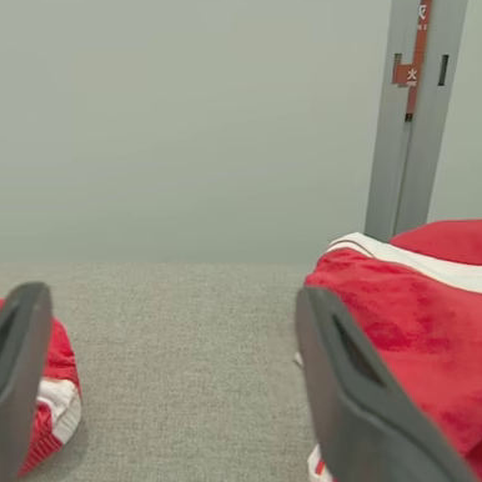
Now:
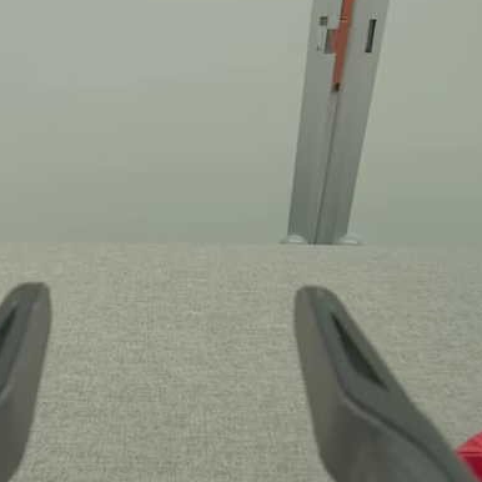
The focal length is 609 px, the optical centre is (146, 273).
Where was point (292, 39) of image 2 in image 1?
[366, 69]
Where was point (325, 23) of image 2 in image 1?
[399, 59]
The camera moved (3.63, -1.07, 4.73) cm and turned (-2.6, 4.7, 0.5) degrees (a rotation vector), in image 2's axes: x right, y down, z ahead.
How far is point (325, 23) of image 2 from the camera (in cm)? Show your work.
In image 1: (399, 59)
Lens distortion: small
Corrected for the turn = (399, 59) rotated by (2.6, -4.7, -0.5) degrees = (344, 32)
Parallax in x = 344 − 325 = 19 px
Pixels from centre = 344 − 146 = 198 px
Depth = (focal length × move right − pixels from centre × move ahead) / parallax = (609 × 3.63 − 198 × 4.73) / 19 = (2210.67 − 936.54) / 19 = 1274.13 / 19 = 67.1 cm
